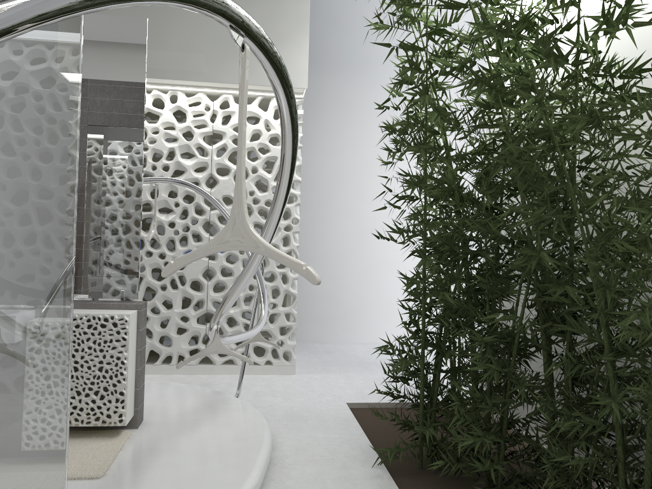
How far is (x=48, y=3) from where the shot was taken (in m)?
0.89

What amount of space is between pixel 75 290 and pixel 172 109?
2.93 metres

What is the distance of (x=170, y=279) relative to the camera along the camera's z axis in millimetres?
6198

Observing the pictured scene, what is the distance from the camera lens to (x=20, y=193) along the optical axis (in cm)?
178

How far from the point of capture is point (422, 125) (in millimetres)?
3409

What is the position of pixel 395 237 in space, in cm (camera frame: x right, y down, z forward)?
(109, -10, 883)

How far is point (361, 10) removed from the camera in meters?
8.79

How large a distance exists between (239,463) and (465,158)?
2299mm

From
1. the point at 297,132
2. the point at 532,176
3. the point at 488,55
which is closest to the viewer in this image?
the point at 297,132

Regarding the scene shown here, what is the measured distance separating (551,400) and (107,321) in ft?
9.25

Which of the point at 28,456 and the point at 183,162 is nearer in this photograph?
the point at 28,456

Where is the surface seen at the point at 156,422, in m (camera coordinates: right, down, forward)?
(-1.20, 1.26, 3.99)

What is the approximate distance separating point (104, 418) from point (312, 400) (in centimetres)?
217

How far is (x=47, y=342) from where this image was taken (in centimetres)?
206

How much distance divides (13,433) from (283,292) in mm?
4591

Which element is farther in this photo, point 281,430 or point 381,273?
point 381,273

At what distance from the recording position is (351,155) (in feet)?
28.7

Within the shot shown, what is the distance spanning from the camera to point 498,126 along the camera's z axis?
3146 mm

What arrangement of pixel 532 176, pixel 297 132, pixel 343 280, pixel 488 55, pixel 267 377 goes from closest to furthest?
pixel 297 132 → pixel 532 176 → pixel 488 55 → pixel 267 377 → pixel 343 280

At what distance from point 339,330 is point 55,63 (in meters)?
7.04

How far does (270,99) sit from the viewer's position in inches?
254

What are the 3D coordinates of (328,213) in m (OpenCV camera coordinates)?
(0.03, -0.48, 8.70)

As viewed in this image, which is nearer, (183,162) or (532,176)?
(532,176)
